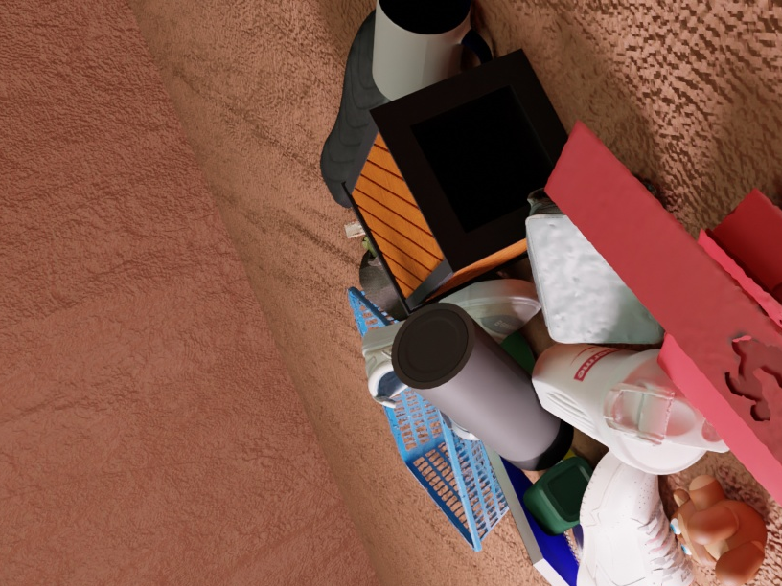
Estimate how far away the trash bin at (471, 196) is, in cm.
76.7
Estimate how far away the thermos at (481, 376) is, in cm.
84.7
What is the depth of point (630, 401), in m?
0.691
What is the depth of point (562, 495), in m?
0.910
